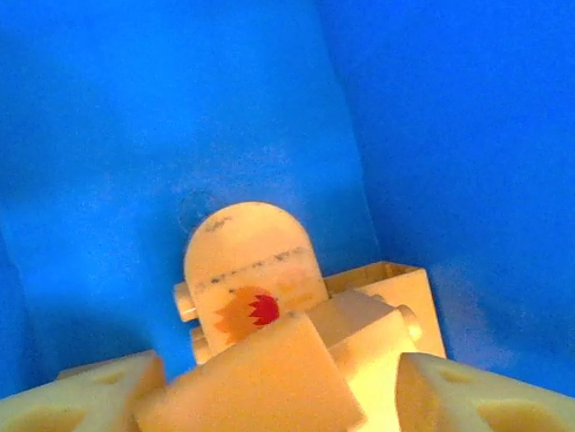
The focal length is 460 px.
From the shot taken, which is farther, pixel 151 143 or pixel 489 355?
pixel 151 143

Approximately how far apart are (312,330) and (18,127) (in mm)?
127

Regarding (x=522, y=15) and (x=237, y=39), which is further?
(x=237, y=39)

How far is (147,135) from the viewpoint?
0.159 metres

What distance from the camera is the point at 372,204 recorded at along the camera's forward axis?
0.175m

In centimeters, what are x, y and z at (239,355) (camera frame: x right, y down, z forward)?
(-0.8, 2.3, 7.8)

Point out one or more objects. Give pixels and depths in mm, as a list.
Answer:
- orange brick [244,406]: 76 mm

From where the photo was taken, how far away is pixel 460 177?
12.4 cm

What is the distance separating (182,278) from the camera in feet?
0.526

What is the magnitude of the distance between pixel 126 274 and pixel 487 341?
0.115m

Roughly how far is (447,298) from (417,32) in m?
0.080

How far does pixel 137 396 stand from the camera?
7.8cm

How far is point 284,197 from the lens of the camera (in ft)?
0.557

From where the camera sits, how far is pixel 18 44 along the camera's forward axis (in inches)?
5.90

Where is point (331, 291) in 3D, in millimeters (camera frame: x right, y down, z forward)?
(15, 27, 164)

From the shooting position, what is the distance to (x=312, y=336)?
3.14 inches

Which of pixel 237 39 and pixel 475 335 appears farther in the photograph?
pixel 237 39
